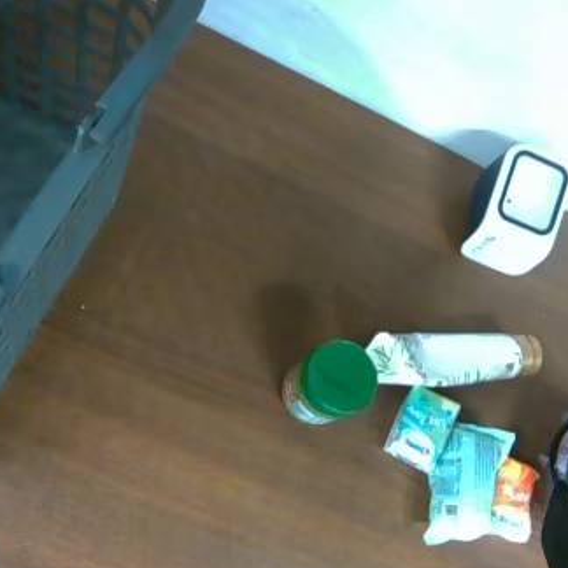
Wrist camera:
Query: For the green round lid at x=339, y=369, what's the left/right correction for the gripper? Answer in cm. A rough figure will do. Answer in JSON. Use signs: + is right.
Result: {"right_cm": 6}
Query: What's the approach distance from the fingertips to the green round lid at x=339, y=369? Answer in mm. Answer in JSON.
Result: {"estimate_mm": 362}
